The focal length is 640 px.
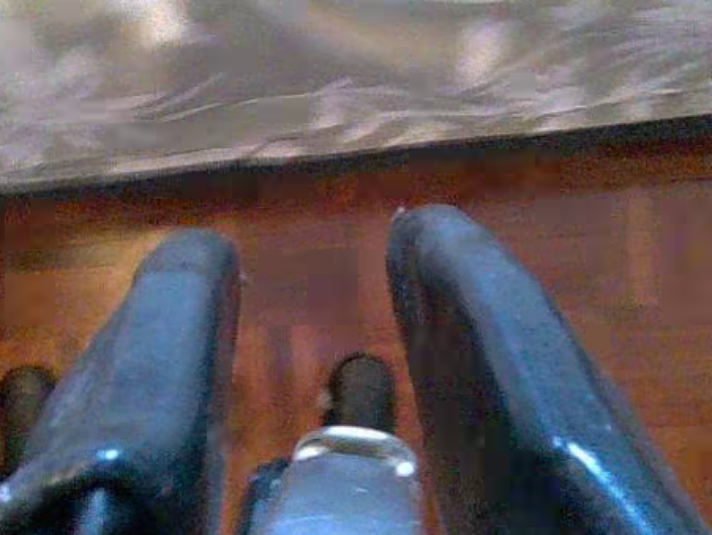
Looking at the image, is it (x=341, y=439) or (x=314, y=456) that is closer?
(x=314, y=456)

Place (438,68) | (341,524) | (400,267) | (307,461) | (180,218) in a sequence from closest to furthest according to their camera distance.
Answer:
(400,267), (341,524), (307,461), (438,68), (180,218)

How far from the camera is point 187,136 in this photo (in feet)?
1.332

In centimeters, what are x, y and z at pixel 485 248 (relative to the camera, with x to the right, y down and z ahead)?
(1.6, -0.2, 8.0)

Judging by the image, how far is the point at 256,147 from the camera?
1.451 feet

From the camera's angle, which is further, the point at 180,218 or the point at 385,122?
the point at 180,218

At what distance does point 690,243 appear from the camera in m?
0.688

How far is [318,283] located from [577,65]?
361 millimetres

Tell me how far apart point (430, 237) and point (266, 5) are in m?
0.247

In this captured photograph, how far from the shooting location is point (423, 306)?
85 mm

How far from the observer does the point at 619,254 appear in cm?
69.0

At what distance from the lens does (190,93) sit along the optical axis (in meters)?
0.357

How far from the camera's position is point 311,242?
67.9 cm

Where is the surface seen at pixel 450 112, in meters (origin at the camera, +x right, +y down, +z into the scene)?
(0.063, -0.105, 0.437)

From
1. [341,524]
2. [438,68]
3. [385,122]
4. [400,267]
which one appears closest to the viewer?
[400,267]

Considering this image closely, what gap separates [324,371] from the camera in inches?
26.94

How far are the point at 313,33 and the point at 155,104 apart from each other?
10.6cm

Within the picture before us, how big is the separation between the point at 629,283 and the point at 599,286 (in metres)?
0.031

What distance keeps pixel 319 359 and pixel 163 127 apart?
0.361 m

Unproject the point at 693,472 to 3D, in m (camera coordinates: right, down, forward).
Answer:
(0.366, 0.224, 0.700)

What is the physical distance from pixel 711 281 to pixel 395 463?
53.8 cm

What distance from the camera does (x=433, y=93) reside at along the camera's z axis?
1.333ft

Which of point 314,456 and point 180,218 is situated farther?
point 180,218
